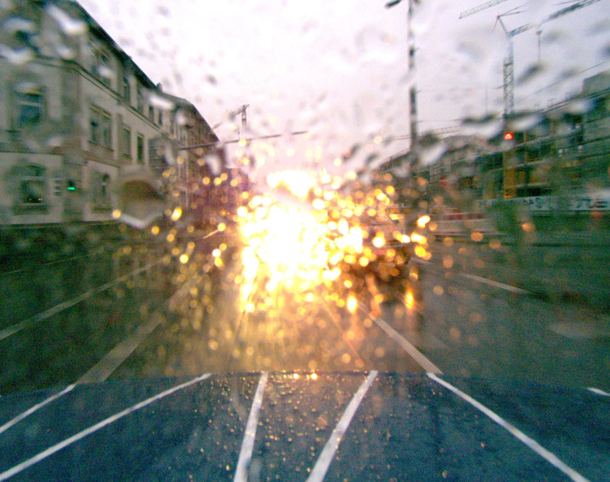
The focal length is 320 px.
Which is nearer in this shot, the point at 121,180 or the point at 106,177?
the point at 106,177

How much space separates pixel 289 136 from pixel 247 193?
55.9 m

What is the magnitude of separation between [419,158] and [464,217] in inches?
140

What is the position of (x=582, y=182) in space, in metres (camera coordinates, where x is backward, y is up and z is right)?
(-52.58, 8.95, 40.38)

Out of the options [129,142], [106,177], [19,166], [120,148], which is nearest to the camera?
[19,166]

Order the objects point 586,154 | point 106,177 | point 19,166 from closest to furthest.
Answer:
point 19,166, point 106,177, point 586,154

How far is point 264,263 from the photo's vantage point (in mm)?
15778

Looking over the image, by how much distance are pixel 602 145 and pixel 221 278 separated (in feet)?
198

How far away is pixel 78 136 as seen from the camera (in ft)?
49.9

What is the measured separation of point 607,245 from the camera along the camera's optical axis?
520 inches

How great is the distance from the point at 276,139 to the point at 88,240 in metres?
11.4

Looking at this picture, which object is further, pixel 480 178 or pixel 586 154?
pixel 586 154

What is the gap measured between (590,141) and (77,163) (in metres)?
62.3

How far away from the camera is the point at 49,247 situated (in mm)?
14223

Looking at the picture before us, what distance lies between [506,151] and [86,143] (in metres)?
66.2

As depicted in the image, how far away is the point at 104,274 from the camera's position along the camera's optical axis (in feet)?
58.4

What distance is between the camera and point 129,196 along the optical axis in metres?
21.7

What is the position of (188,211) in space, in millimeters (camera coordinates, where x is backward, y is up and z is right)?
(-37147, 3492, -14229)

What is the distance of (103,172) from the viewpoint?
17.5m

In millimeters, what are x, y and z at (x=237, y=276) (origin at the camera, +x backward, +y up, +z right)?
(-8299, -890, -1820)

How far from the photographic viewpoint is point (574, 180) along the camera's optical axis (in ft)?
175

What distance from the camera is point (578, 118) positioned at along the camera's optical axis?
5780cm

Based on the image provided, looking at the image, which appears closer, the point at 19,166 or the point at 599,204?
the point at 19,166
